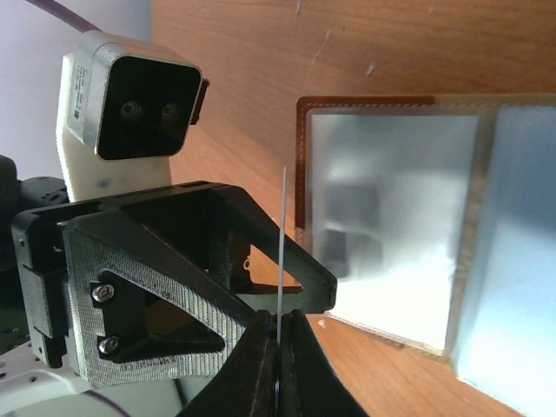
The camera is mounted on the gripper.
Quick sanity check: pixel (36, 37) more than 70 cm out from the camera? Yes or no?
no
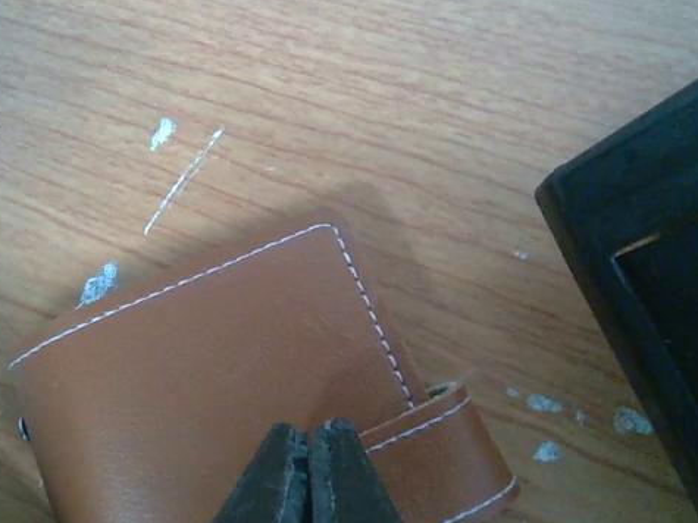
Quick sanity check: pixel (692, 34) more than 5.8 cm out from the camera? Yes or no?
yes
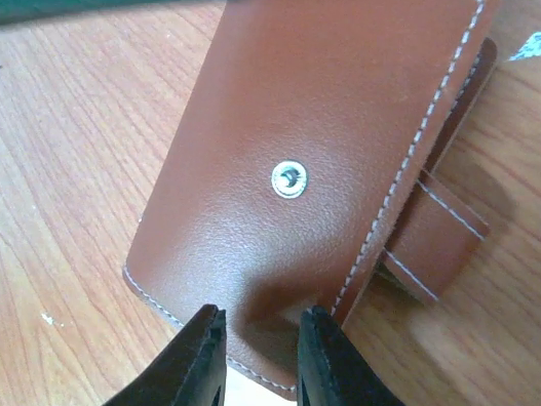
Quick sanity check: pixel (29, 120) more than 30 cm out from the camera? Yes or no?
no
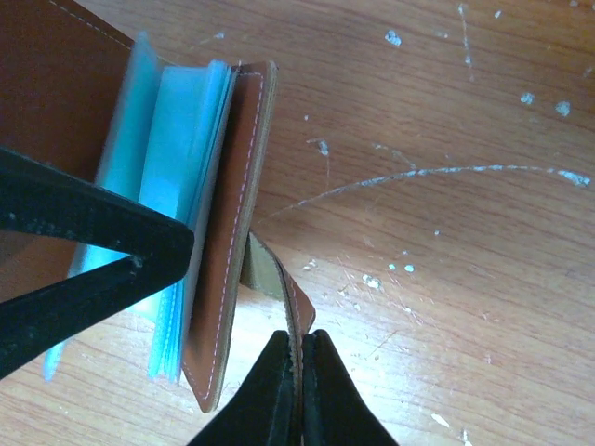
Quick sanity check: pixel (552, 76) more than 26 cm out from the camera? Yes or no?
no
